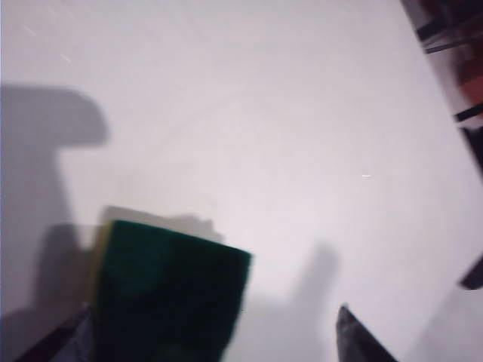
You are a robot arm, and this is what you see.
The sponge lies roughly 5.3 cm from the fingertips.
